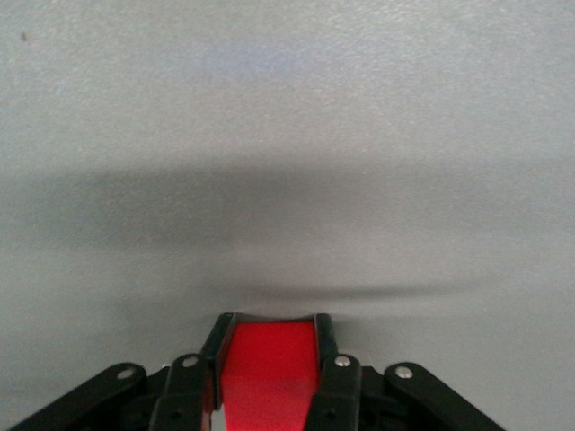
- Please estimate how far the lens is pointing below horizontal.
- 76°.
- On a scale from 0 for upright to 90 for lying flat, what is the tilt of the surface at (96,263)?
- 90°.
